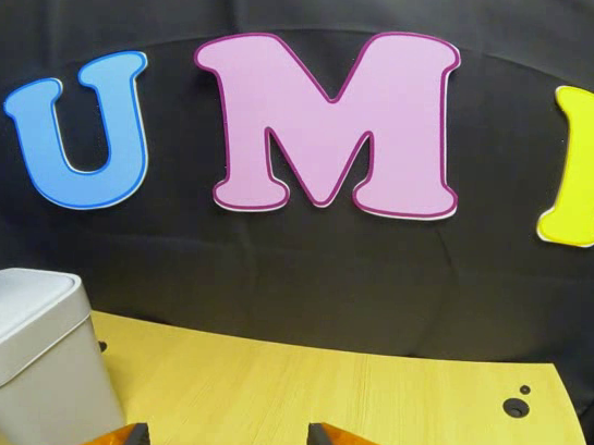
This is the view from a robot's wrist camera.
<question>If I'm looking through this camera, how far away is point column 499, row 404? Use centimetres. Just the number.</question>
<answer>45.9</answer>
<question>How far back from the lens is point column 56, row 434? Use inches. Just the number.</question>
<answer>10.0</answer>
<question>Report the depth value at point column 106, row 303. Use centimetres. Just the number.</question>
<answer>68.2</answer>
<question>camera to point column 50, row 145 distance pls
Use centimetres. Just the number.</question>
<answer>51.6</answer>
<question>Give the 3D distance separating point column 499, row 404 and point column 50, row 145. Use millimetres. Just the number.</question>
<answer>969</answer>
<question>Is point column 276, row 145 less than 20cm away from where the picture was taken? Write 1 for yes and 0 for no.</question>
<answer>0</answer>
